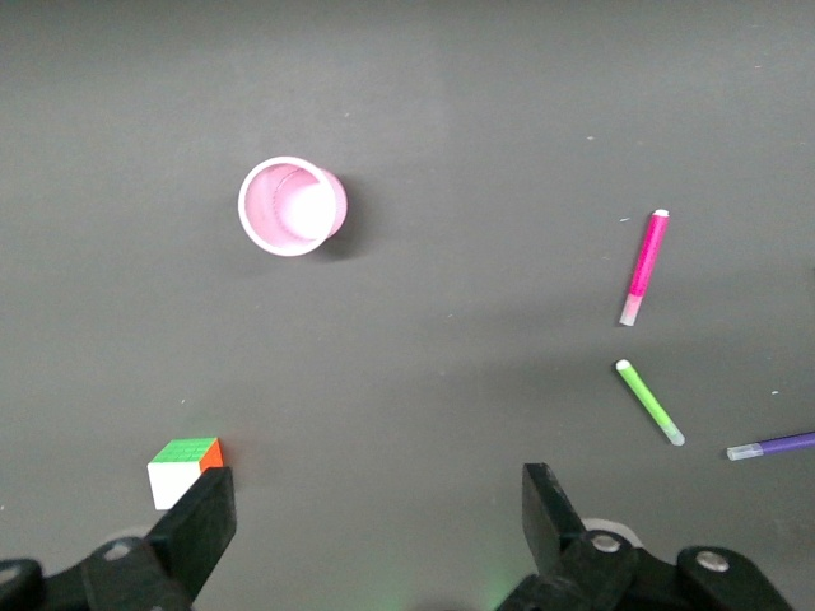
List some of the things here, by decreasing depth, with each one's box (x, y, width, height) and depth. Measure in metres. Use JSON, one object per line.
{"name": "purple marker", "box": [727, 432, 88, 29], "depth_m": 0.596}
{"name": "green marker", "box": [616, 359, 69, 87], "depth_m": 0.576}
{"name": "rubik's cube", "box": [148, 438, 76, 72], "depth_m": 0.565}
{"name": "pink cup", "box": [238, 157, 108, 99], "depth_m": 0.547}
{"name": "pink marker", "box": [619, 209, 51, 117], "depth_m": 0.546}

